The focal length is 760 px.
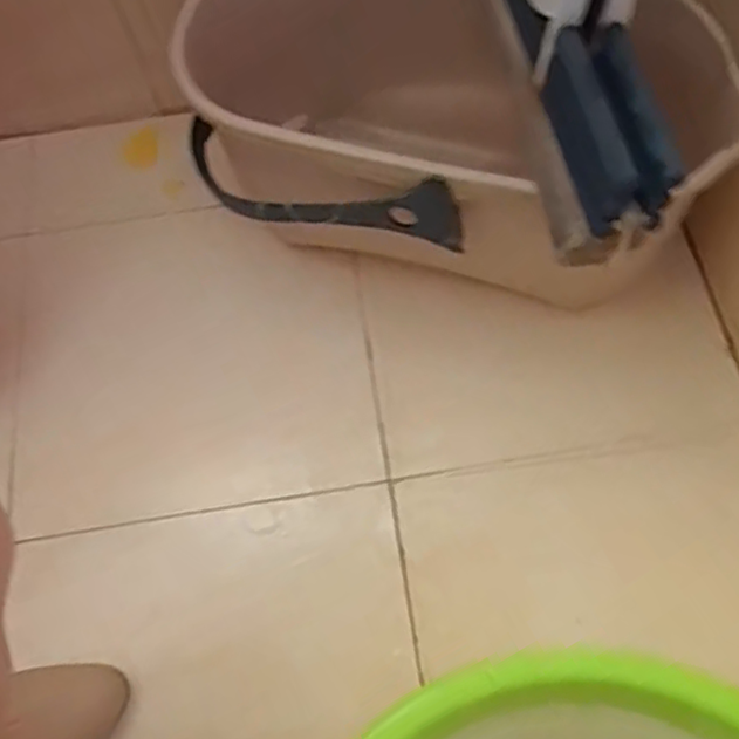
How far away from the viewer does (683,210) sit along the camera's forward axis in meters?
0.60

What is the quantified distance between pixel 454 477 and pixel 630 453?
0.14m

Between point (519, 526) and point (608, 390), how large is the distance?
136 millimetres

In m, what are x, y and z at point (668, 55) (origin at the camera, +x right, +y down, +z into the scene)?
(0.220, -0.230, 0.558)

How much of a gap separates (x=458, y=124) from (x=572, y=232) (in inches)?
13.06

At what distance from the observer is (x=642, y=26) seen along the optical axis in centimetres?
54.5

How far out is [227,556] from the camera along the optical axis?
1.921 ft

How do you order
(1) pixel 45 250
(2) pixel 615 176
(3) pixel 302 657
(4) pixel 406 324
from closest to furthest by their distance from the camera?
(2) pixel 615 176 → (3) pixel 302 657 → (4) pixel 406 324 → (1) pixel 45 250

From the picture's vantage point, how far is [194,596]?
1.875 ft

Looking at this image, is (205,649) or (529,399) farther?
(529,399)

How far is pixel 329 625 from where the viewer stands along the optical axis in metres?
0.55

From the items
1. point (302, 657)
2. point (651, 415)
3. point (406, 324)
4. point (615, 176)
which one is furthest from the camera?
point (406, 324)

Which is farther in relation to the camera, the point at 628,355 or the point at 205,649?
the point at 628,355

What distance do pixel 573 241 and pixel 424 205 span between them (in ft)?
0.39

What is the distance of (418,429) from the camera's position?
0.62 m

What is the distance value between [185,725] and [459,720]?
0.21 meters

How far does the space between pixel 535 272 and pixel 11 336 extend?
46.5 centimetres

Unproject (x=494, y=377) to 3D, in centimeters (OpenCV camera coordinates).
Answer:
(10.6, 0.7, 63.4)

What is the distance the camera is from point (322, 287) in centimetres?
68.7

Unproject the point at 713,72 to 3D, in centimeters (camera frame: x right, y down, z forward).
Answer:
(25.5, -22.0, 56.1)

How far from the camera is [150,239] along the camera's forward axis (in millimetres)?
746

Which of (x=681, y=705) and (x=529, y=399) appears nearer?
(x=681, y=705)

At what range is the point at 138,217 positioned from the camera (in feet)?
2.49
